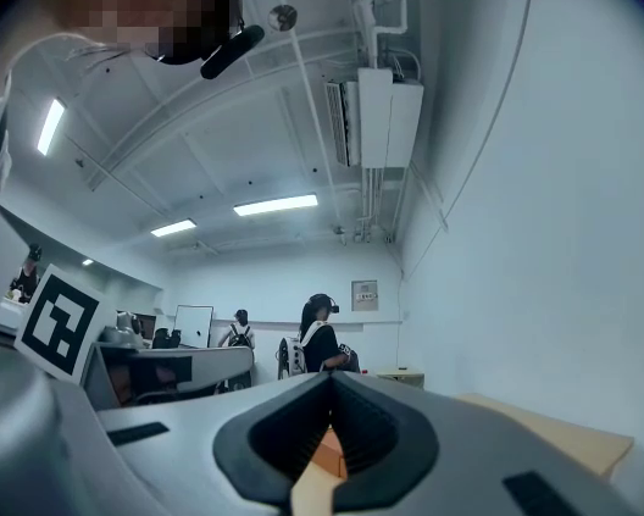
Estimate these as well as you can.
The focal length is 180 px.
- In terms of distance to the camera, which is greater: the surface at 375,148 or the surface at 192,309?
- the surface at 192,309
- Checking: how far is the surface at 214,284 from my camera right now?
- approx. 3.82 meters
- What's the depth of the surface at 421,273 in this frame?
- approx. 2.15 meters
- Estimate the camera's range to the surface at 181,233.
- approx. 3.86 meters
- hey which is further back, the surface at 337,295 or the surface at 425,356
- the surface at 337,295
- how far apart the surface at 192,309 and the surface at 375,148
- approx. 4.52 meters
